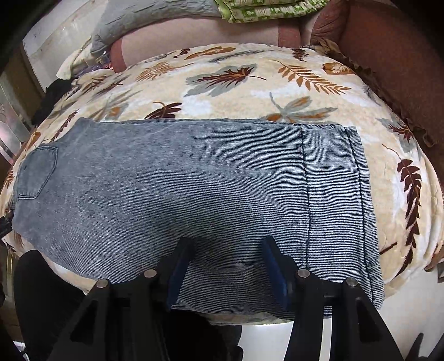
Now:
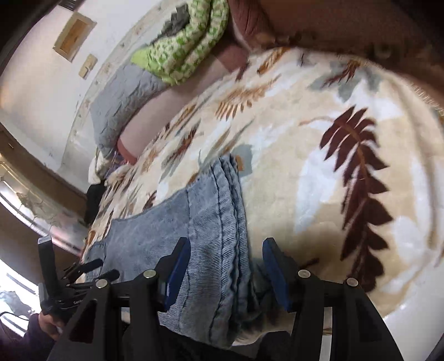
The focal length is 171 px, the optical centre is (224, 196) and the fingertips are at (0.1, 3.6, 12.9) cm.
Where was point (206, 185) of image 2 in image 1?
[328, 140]
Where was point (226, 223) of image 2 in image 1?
[364, 192]
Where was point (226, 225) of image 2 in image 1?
[365, 194]
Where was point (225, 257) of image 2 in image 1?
[368, 224]
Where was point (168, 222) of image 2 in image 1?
[249, 152]
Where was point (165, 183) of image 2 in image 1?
[202, 100]
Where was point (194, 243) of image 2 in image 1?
[320, 197]
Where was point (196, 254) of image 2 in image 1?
[324, 212]
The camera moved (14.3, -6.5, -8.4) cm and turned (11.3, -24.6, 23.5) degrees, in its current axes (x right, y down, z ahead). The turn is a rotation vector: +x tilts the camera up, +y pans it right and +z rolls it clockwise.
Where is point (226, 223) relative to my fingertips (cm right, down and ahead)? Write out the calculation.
Same point in image 1: (364, 192)
Lens distortion: too large to triangulate
Depth by eye ≈ 13.8 cm
Right of the camera = (x - centre x) × depth / focal length = (226 - 224) × 13.8 / 171 = 0.2 cm
Down from the camera = (y - centre y) × depth / focal length = (223 - 196) × 13.8 / 171 = 2.2 cm
From the fingertips = (right, down, depth) - fingertips = (0.2, 2.2, 13.8) - (0.1, 3.6, 12.9) = (0.1, -1.4, 0.9) cm
Between the fingers? maybe
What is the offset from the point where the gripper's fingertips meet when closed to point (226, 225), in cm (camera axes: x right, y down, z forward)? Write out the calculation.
Same point in image 1: (365, 194)
Lens distortion: too large to triangulate
Depth by eye ≈ 13.7 cm
Right of the camera = (x - centre x) × depth / focal length = (226 - 224) × 13.7 / 171 = 0.2 cm
Down from the camera = (y - centre y) × depth / focal length = (225 - 196) × 13.7 / 171 = 2.3 cm
From the fingertips = (right, down, depth) - fingertips = (0.2, 2.3, 13.7) - (0.1, 3.6, 12.9) = (0.1, -1.3, 0.8) cm
Between the fingers? maybe
